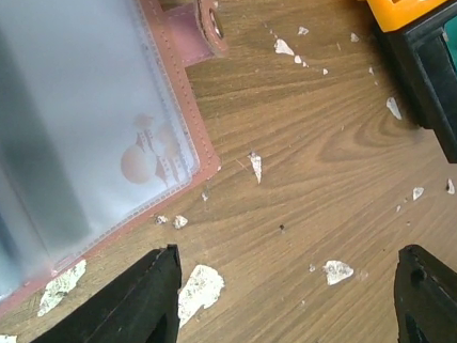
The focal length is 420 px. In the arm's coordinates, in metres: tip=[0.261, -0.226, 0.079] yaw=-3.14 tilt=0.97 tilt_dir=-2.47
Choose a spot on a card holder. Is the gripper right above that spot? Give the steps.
Card holder: at (75, 131)
Spot straight below the gripper: (129, 238)
Gap right in the image ≈ -0.023 m
Gap up in the image ≈ 0.035 m
Image right, in the arm's axes = (cos(yaw), sin(yaw)) = (cos(-3.14), sin(-3.14)) = (-1.000, -0.002)
Image up, in the arm's axes = (-sin(yaw), cos(yaw)) = (0.002, -1.000)
Move = gap right · image right + gap up · image up = -0.023 · (-1.000, -0.002) + 0.035 · (0.002, -1.000) = (0.023, -0.035) m
Goal = tip + move = (0.261, -0.226) + (0.023, -0.035) = (0.284, -0.261) m
Distance to move = √(0.023² + (-0.035)²) = 0.042 m
Lined up (within 0.02 m)? 0.042 ≥ 0.02, so no
